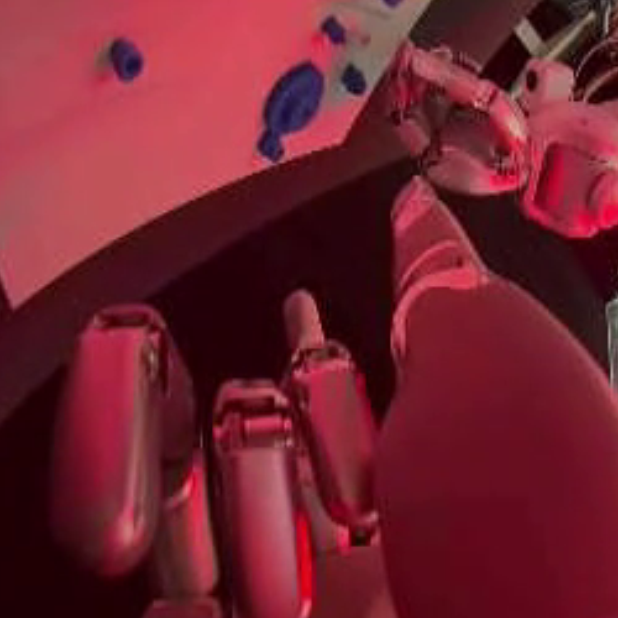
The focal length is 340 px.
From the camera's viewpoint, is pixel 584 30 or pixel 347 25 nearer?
pixel 347 25

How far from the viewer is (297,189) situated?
46.5 cm

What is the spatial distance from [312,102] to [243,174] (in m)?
0.09

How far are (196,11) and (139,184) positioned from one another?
104 mm

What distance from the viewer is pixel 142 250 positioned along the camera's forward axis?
0.957 ft

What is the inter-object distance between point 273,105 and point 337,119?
14.1 cm

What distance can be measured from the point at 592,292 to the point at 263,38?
2.70 metres

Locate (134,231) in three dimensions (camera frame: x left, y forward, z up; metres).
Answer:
(0.145, 0.263, 0.052)

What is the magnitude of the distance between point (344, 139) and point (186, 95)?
28.9cm

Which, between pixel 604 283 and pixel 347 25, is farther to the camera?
pixel 604 283

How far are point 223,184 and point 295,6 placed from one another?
0.15 m

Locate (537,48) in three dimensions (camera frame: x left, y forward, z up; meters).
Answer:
(-0.959, 1.114, 1.007)

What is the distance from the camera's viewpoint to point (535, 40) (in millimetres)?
1113

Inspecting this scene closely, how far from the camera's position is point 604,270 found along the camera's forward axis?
1.90 metres

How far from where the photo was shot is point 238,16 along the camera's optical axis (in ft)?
0.58

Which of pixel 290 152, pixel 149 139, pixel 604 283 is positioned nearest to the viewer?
pixel 149 139

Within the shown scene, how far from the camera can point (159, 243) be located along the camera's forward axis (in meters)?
0.31

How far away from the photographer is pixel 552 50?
1.05 meters

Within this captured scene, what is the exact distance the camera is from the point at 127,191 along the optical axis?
8.52 inches

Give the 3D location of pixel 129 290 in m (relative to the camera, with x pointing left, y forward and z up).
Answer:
(0.177, 0.314, 0.017)

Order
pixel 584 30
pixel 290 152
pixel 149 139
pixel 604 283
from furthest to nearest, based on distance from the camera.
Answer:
pixel 604 283
pixel 584 30
pixel 290 152
pixel 149 139

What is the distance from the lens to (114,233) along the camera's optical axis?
235mm
